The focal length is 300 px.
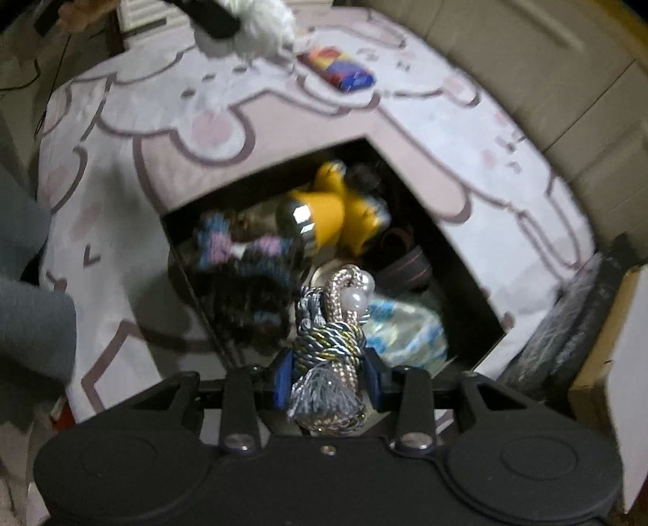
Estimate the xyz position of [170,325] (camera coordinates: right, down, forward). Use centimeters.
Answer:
(-13.1, 3.2, 22.0)

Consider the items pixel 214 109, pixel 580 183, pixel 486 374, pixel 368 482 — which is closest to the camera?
pixel 368 482

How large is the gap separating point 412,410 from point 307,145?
0.29 meters

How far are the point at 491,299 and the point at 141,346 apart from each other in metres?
0.33

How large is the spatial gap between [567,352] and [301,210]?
0.846ft

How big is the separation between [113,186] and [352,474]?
335 millimetres

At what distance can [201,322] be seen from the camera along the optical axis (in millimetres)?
225

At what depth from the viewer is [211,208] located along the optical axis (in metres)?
0.20

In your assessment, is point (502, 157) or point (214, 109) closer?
point (214, 109)

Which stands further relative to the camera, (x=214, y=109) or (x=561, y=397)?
(x=214, y=109)

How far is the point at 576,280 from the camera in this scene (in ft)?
1.03

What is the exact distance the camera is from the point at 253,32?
121mm

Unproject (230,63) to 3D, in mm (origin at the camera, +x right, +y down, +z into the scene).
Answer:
(-146, -320, 331)

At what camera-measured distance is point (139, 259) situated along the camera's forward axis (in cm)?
22.9

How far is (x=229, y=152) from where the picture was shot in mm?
278

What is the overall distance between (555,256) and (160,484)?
444mm

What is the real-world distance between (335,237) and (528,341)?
236mm

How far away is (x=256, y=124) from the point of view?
11.67 inches

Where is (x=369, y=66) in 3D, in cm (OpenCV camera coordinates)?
(5.6, -33.6, 37.5)

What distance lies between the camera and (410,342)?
21.6 centimetres

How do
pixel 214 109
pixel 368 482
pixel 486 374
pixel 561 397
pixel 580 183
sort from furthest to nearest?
1. pixel 580 183
2. pixel 214 109
3. pixel 486 374
4. pixel 561 397
5. pixel 368 482

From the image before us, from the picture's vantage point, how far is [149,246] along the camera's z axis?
23.4cm

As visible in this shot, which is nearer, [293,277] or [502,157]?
[293,277]
